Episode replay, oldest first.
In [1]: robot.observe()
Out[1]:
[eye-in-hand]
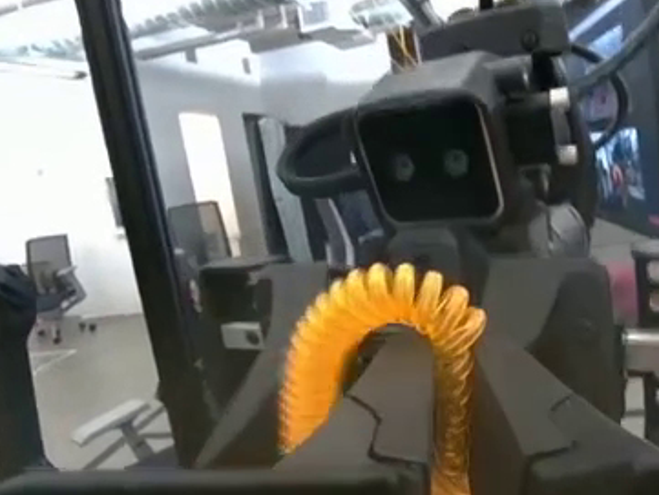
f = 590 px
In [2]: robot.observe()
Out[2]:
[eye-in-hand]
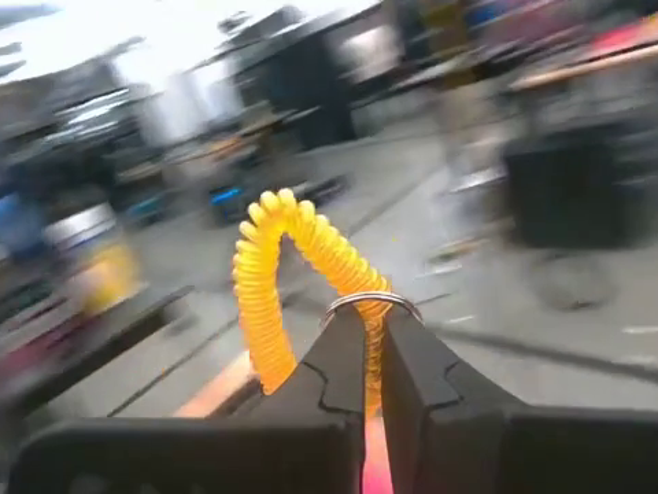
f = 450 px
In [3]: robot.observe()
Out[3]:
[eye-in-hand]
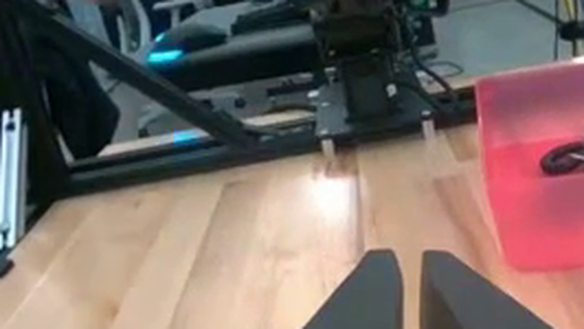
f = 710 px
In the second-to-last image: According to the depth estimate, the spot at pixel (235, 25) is 16.0 ft from the camera.
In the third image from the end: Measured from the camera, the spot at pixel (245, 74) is 17.7 ft away.
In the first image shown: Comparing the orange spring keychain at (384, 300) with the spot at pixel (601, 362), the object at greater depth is the spot at pixel (601, 362).
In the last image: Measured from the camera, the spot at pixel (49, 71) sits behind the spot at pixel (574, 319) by 1.3 ft.
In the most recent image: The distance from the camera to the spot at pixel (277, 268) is 1.8 ft.
